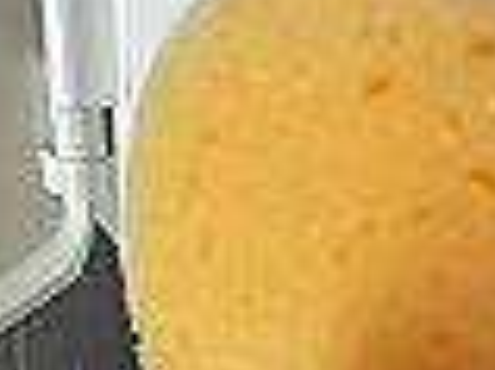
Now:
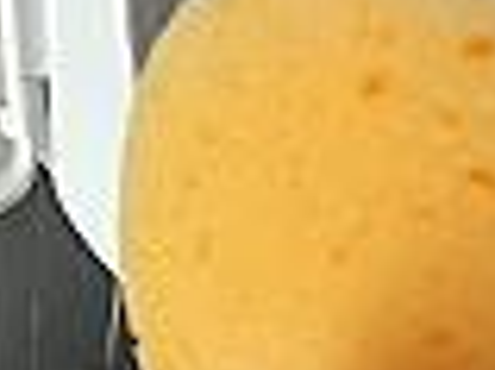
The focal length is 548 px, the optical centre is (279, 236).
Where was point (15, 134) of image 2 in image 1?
[65, 188]
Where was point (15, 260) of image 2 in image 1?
[57, 323]
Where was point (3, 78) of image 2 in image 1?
[50, 112]
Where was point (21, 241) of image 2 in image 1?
[64, 301]
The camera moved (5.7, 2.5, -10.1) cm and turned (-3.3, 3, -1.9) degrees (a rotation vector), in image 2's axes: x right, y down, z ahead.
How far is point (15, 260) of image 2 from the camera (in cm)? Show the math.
In image 1: (57, 323)
Lens distortion: small
With the camera's turn undone = (57, 323) rotated by (3.3, -3, 1.9) degrees = (22, 285)
Disparity in y = 285 - 260 = 25 px
Pixels from centre = 285 - 236 = 49 px
Depth = (focal length * move down - pixels from centre * move ahead) / disparity = (548 * 2.5 - 49 * (-10.1)) / 25 = (1370 - (-494.9)) / 25 = 1864.9 / 25 = 74.6 cm
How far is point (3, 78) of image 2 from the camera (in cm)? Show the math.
In image 1: (50, 112)
Lens distortion: small
With the camera's turn undone = (50, 112) rotated by (3.3, -3, 1.9) degrees = (17, 67)
Disparity in x = 17 - 3 = 14 px
Pixels from centre = 17 - 279 = -262 px
Depth = (focal length * move right - pixels from centre * move ahead) / disparity = (548 * 5.7 - (-262) * (-10.1)) / 14 = (3123.6 - 2646.2) / 14 = 477.4 / 14 = 34.1 cm
